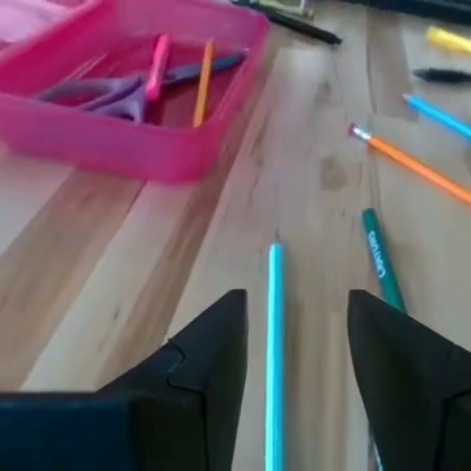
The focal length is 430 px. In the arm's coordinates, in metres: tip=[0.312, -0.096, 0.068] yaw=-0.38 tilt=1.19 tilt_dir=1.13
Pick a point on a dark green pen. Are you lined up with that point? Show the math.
Dark green pen: pixel (382, 263)
Spot straight below the gripper: (260, 432)
Gap right in the picture ≈ 0.060 m
Gap up in the picture ≈ 0.087 m
Picture right, in the arm's axes = (cos(yaw), sin(yaw)) = (cos(-0.38), sin(-0.38)) = (0.929, -0.371)
Picture up, in the arm's axes = (-sin(yaw), cos(yaw)) = (0.371, 0.929)
Move = gap right × picture right + gap up × picture up = 0.060 × (0.929, -0.371) + 0.087 × (0.371, 0.929) = (0.088, 0.059) m
Goal = tip + move = (0.312, -0.096) + (0.088, 0.059) = (0.400, -0.037) m
Distance to move = √(0.088² + 0.059²) = 0.106 m
Lined up (within 0.02 m)? 0.106 ≥ 0.02, so no
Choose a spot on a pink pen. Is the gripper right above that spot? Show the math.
Pink pen: pixel (161, 50)
Spot straight below the gripper: (260, 432)
Gap right in the picture ≈ -0.092 m
Gap up in the picture ≈ 0.297 m
Picture right, in the arm's axes = (cos(yaw), sin(yaw)) = (cos(-0.38), sin(-0.38)) = (0.929, -0.371)
Picture up, in the arm's axes = (-sin(yaw), cos(yaw)) = (0.371, 0.929)
Move = gap right × picture right + gap up × picture up = -0.092 × (0.929, -0.371) + 0.297 × (0.371, 0.929) = (0.025, 0.310) m
Goal = tip + move = (0.312, -0.096) + (0.025, 0.310) = (0.337, 0.214) m
Distance to move = √(0.025² + 0.310²) = 0.311 m
Lined up (within 0.02 m)? 0.311 ≥ 0.02, so no
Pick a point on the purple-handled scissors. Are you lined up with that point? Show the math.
Purple-handled scissors: pixel (118, 102)
Spot straight below the gripper: (260, 432)
Gap right in the picture ≈ -0.104 m
Gap up in the picture ≈ 0.207 m
Picture right, in the arm's axes = (cos(yaw), sin(yaw)) = (cos(-0.38), sin(-0.38)) = (0.929, -0.371)
Picture up, in the arm's axes = (-sin(yaw), cos(yaw)) = (0.371, 0.929)
Move = gap right × picture right + gap up × picture up = -0.104 × (0.929, -0.371) + 0.207 × (0.371, 0.929) = (-0.020, 0.231) m
Goal = tip + move = (0.312, -0.096) + (-0.020, 0.231) = (0.292, 0.135) m
Distance to move = √((-0.020)² + 0.231²) = 0.232 m
Lined up (within 0.02 m)? 0.232 ≥ 0.02, so no
